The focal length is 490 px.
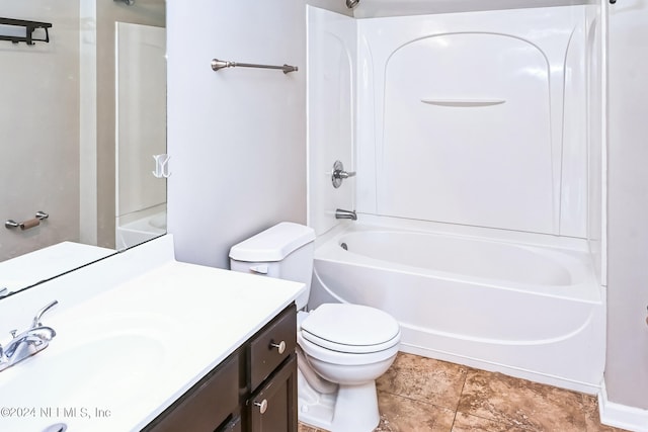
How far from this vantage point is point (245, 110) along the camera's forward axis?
2.10 meters

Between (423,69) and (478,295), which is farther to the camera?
(423,69)

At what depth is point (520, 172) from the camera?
3018 millimetres

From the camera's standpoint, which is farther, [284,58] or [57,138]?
[284,58]

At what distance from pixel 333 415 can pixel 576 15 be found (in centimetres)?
252

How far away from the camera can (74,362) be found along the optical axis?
109cm

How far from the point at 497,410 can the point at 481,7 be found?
7.53 feet

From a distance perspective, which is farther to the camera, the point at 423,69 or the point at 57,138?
the point at 423,69

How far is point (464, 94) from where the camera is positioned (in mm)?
3096

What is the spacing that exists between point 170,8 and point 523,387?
224 centimetres

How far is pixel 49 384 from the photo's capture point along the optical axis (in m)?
1.02

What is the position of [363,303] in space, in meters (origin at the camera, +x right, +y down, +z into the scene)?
(0.22, 0.49, 2.74)

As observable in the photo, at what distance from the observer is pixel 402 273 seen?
2611 mm

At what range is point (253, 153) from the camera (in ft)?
7.18

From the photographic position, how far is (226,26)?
194 centimetres

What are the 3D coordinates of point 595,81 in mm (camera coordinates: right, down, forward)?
(1348, -668, 2418)

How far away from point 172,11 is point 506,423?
2094 mm

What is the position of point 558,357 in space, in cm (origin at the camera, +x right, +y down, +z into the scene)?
(112, 68, 233)

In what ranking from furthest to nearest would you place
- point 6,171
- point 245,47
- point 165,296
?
point 245,47
point 165,296
point 6,171

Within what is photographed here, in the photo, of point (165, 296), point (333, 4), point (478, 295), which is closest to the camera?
point (165, 296)

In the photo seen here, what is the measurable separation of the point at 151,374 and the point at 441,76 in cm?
270

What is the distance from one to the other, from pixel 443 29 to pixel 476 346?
1.95 m

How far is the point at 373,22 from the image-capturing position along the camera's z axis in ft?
10.7
